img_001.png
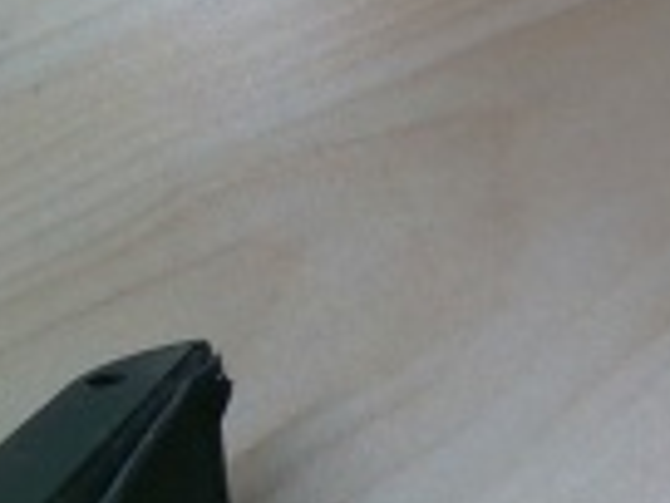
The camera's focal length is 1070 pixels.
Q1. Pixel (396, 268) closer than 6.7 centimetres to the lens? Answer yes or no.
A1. no

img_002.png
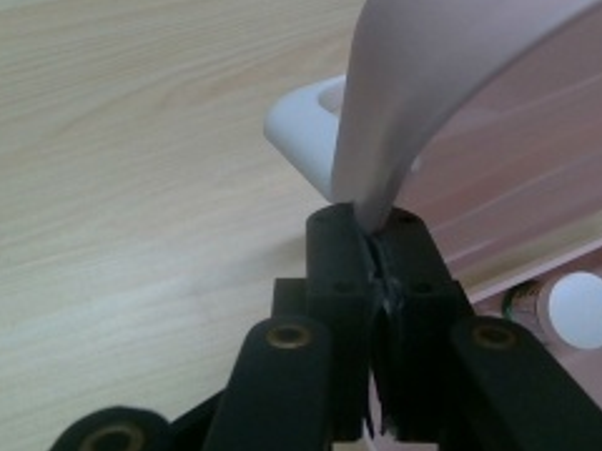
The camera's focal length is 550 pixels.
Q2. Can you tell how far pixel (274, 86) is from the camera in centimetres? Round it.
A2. 35 centimetres

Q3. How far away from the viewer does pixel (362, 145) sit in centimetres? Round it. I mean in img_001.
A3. 13 centimetres

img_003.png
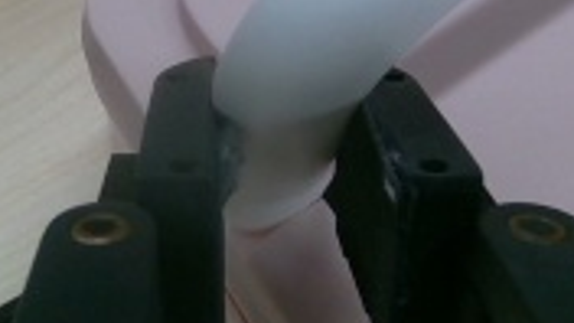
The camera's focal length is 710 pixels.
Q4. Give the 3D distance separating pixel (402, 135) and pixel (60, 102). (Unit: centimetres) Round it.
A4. 24 centimetres

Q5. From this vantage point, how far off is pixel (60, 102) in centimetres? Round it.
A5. 30 centimetres

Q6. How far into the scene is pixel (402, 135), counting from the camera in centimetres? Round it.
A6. 9 centimetres

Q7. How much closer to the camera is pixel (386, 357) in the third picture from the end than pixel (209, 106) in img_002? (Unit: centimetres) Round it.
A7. 23 centimetres

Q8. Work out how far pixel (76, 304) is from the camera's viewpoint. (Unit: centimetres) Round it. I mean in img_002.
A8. 32 centimetres

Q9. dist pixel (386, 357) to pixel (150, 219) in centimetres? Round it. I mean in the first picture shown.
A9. 3 centimetres

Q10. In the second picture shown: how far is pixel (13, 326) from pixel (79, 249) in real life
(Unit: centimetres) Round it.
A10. 6 centimetres

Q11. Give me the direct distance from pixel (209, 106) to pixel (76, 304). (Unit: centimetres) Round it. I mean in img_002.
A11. 14 centimetres

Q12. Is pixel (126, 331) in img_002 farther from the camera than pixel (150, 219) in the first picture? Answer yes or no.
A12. yes

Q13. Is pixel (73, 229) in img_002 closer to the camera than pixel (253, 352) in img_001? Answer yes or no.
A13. no

